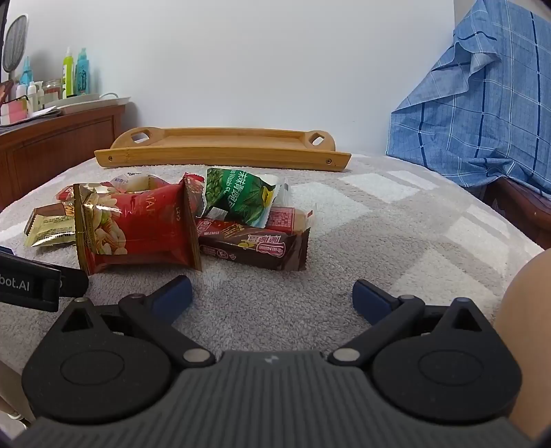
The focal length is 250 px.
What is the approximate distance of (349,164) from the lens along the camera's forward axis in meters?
0.400

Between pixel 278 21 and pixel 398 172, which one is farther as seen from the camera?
pixel 278 21

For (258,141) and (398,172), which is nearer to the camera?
(398,172)

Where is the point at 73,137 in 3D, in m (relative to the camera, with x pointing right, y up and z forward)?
(-0.454, 0.188, 0.436)

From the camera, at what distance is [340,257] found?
0.591 feet

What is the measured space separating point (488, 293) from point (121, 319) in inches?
9.32

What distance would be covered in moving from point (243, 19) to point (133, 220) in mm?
716

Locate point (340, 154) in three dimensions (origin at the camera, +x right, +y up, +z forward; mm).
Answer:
(93, 89, 334)

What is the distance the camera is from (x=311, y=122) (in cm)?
70.3

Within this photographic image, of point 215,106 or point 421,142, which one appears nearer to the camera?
point 421,142

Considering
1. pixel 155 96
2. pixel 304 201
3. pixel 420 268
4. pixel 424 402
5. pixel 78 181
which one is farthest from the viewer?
pixel 155 96

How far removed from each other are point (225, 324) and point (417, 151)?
0.665 metres

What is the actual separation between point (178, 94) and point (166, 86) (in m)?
0.050

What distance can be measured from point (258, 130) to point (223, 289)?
1.514 ft

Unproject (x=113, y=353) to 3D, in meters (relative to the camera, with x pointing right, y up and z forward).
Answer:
(-0.040, -0.034, 0.049)

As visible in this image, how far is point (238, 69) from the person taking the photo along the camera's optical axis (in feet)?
2.094

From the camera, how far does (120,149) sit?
316mm

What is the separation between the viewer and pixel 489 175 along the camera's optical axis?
501 mm

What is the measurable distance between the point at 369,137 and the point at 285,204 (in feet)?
1.969

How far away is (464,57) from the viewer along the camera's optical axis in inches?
19.21

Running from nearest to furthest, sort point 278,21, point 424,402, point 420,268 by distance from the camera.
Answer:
point 424,402
point 420,268
point 278,21

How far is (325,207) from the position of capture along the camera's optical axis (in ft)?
0.794

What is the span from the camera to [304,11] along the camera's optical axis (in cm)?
54.9
